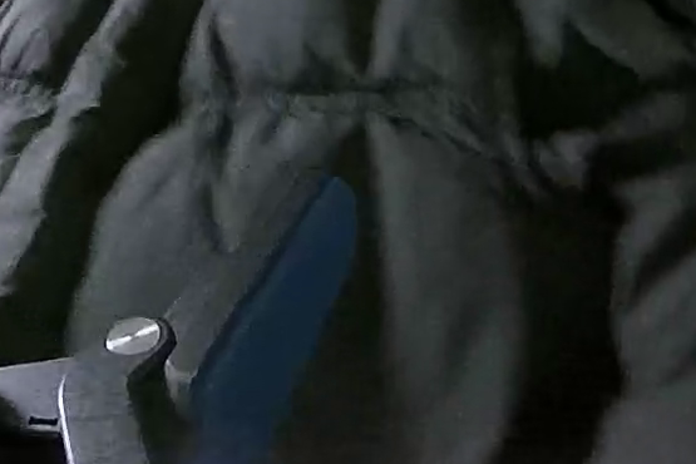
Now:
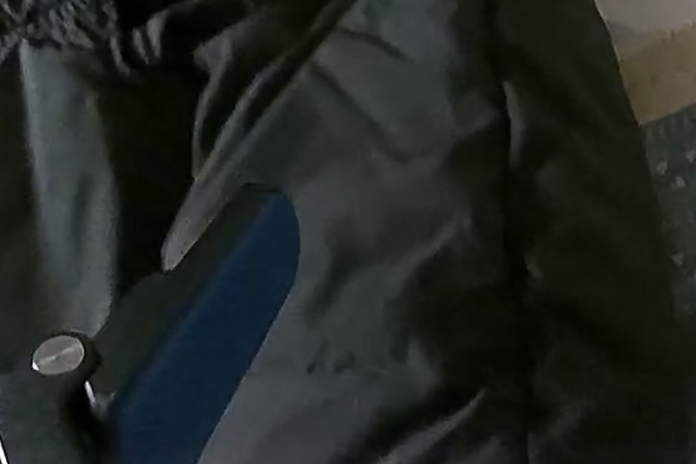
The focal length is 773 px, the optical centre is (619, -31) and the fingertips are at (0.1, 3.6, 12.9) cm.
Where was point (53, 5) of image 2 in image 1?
[422, 86]
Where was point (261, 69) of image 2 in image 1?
out of view
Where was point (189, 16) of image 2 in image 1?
[619, 150]
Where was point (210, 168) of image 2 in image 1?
[648, 323]
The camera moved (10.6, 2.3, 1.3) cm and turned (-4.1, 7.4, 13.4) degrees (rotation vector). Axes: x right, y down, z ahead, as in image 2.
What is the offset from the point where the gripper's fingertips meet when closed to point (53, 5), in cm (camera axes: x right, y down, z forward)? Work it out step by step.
Match in image 1: (422, 86)
Lens distortion: too large to triangulate
Depth by eye: about 20.3 cm
Right of the camera: about -18.5 cm
Down from the camera: about 1.2 cm
Offset = (right, down, depth) - fingertips = (-18.5, 1.2, 20.3) - (0.1, 3.6, 12.9) = (-18.6, -2.4, 7.4) cm
Is that point where the fingertips would close? no
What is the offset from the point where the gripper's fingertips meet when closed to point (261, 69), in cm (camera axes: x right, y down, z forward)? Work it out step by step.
Match in image 1: out of view, so can't triangulate
Depth by eye: about 18.2 cm
Right of the camera: about -9.2 cm
Down from the camera: about 2.6 cm
Offset = (right, down, depth) - fingertips = (-9.2, 2.6, 18.2) - (0.1, 3.6, 12.9) = (-9.3, -1.0, 5.3) cm
Is that point where the fingertips would close? no
